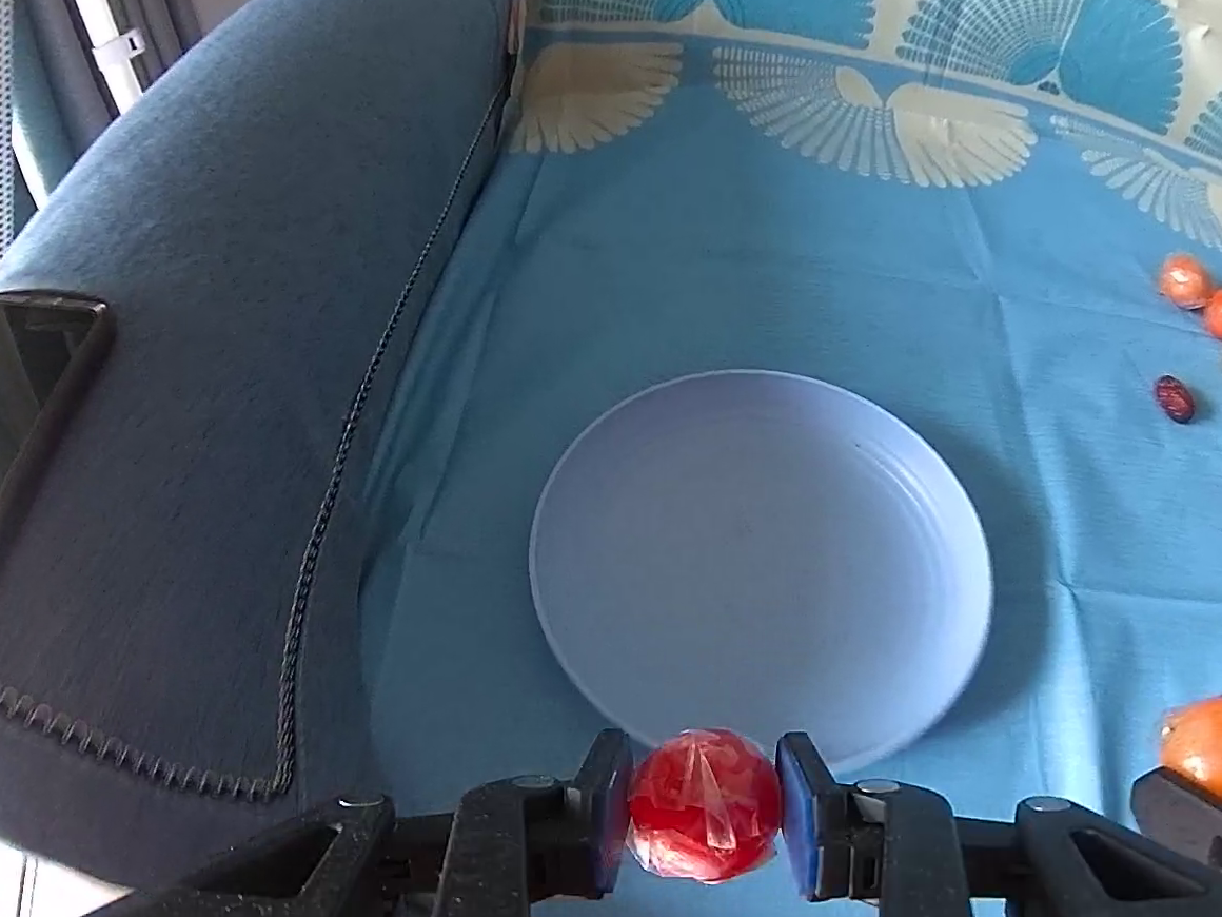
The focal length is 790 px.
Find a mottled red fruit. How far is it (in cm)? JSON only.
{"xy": [705, 800], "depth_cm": 13.3}
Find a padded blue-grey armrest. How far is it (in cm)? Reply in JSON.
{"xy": [265, 219], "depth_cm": 27.2}
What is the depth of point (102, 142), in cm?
25.7
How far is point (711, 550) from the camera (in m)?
0.351
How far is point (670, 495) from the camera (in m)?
0.360
